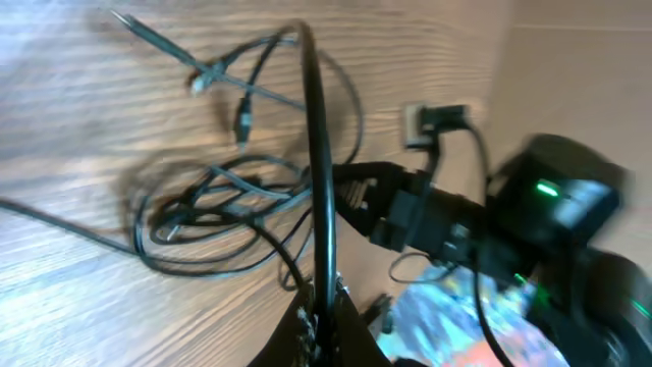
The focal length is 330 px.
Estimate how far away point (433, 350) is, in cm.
111.0
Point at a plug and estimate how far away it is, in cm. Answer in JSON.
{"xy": [242, 112], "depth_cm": 27.1}
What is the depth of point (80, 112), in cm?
18.7
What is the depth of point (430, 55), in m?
0.497
